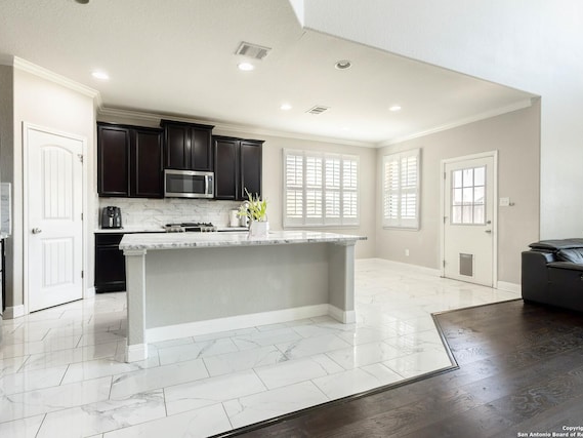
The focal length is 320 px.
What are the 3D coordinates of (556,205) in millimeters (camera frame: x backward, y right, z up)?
(-4563, 3688, 185)

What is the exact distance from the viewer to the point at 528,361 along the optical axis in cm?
246

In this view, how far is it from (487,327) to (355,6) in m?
3.33

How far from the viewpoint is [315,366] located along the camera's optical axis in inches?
90.4

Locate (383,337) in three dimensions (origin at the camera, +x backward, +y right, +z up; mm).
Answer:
(-2870, 823, -1068)

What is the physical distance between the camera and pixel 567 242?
4.17 m

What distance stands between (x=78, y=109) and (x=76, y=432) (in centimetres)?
375

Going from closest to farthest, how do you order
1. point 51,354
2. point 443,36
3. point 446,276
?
point 51,354, point 443,36, point 446,276

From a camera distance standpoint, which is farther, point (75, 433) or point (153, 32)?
point (153, 32)

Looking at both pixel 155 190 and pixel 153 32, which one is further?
pixel 155 190

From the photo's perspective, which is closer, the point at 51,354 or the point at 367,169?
the point at 51,354

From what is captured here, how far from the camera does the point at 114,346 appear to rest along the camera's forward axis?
2.57 m

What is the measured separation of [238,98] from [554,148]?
175 inches

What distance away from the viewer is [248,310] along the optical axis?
3.04 meters

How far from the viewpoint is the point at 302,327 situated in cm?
305

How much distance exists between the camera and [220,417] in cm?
169

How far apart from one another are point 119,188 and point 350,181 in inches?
176

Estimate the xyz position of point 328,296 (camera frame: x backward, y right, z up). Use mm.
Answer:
(-3451, 396, -848)

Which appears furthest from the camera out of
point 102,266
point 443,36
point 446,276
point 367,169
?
point 367,169

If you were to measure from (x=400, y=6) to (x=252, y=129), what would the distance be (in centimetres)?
318

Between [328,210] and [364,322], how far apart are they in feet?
11.5

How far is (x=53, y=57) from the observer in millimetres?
3095

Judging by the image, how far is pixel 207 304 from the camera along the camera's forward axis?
2862 mm
